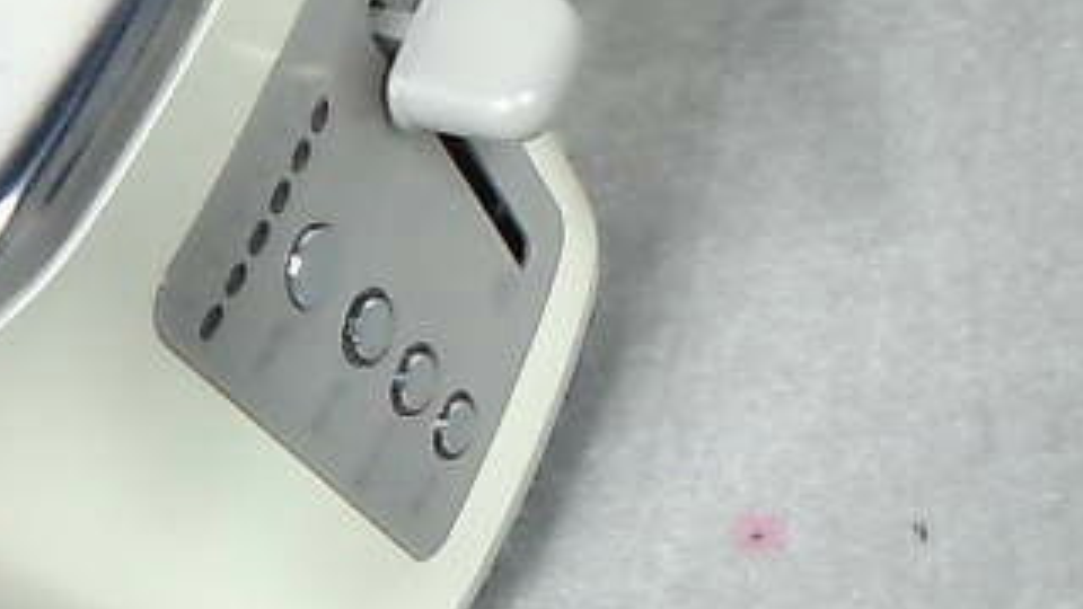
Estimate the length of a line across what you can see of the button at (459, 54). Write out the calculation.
Actual span ~ 2.9 cm
Endpoints: (397, 45), (575, 71)
Span in the image = sqrt((575 - 397)**2 + (71 - 45)**2) = 180 px
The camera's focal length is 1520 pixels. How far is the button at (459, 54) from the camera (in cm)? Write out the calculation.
Depth = focal length * actual span / span in the image = 1520 * 2.9 / 180 = 24.5 cm
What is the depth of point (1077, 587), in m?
0.33
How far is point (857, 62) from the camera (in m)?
0.39
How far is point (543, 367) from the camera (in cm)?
33.4
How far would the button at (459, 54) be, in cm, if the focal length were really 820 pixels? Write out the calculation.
Depth = focal length * actual span / span in the image = 820 * 2.9 / 180 = 13.2 cm
